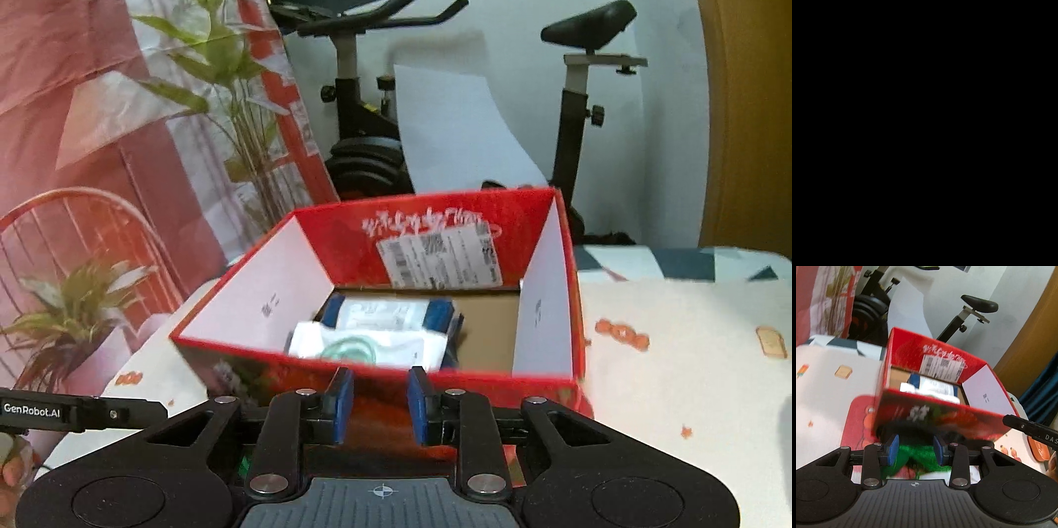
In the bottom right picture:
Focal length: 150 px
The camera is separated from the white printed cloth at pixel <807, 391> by 9.9 inches.
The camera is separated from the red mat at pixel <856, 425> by 10.2 inches.
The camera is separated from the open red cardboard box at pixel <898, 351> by 14.8 inches.
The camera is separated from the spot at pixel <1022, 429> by 7.2 inches.
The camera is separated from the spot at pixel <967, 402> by 17.7 inches.
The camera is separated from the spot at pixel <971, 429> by 10.8 inches.
